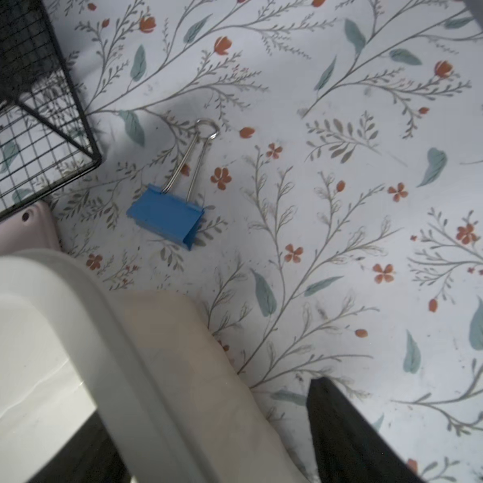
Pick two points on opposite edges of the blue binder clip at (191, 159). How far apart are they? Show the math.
True size ≈ 9.7 cm
Endpoints: (157, 233), (210, 120)
Apparent size = √((210 − 157)² + (233 − 120)²) = 125 px
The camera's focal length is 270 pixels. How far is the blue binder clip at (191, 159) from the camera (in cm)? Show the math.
Distance from the camera = focal length × true size ÷ apparent size = 270 × 9.7 ÷ 125 = 21.0 cm
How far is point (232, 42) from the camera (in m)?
0.226
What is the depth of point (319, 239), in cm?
20.1
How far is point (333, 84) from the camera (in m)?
0.208
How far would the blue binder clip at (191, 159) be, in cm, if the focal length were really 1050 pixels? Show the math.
Distance from the camera = focal length × true size ÷ apparent size = 1050 × 9.7 ÷ 125 = 81.5 cm
